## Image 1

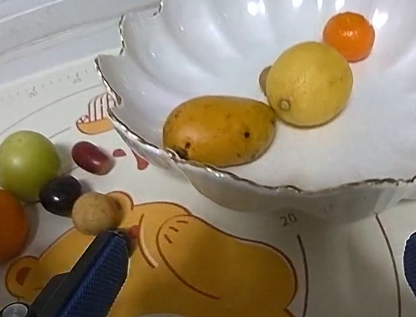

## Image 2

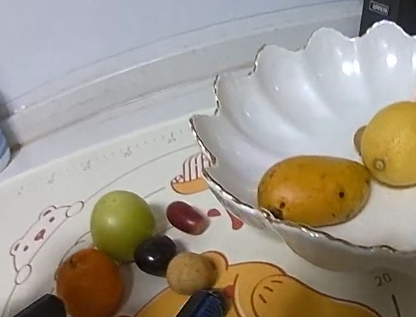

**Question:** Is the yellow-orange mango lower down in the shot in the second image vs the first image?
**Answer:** yes

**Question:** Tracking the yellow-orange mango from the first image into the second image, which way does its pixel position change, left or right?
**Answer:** right

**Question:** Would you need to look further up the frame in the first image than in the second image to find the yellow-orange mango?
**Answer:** yes

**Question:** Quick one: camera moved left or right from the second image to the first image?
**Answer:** right

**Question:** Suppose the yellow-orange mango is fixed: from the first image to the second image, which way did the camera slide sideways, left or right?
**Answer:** left

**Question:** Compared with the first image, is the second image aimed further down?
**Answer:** no

